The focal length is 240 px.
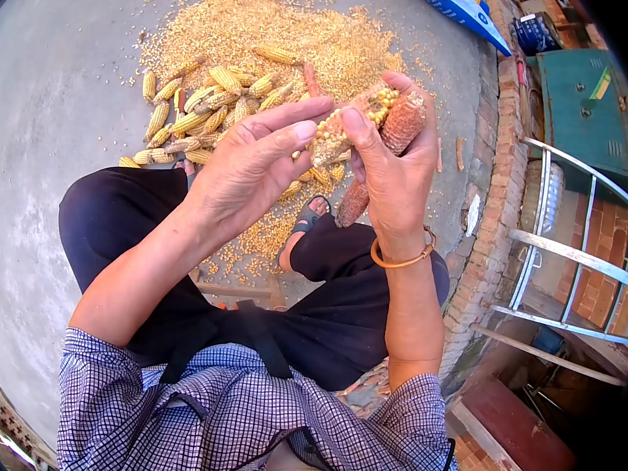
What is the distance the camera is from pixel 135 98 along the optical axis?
48.3 centimetres

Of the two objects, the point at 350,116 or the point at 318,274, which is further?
the point at 318,274

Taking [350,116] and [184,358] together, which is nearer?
[350,116]

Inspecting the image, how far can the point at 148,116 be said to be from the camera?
51.5cm

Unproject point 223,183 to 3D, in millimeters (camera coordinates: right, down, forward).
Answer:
(-65, -37, 162)

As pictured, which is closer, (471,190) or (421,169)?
(421,169)

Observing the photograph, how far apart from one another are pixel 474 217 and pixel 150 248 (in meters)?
1.20

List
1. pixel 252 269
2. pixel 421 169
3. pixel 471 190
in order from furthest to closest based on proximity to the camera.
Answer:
pixel 471 190, pixel 252 269, pixel 421 169

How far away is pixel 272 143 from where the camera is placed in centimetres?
16.0

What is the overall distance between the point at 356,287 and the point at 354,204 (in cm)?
16.3

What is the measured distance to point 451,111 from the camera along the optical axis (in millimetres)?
782

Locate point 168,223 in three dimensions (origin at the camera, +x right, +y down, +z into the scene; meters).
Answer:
(-0.122, -0.010, 0.177)

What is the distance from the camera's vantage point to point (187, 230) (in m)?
0.18

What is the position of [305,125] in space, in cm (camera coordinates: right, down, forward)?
(-0.5, -8.0, 16.4)

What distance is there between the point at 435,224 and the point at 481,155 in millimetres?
435

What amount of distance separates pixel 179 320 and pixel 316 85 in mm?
630

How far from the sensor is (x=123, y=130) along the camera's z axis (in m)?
0.50

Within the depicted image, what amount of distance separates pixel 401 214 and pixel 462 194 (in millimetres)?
943

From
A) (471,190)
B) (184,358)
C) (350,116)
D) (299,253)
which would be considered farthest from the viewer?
(471,190)

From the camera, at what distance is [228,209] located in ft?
0.58

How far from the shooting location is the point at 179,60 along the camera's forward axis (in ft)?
1.59

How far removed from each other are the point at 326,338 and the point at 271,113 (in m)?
0.33

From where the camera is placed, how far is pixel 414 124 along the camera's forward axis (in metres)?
0.16
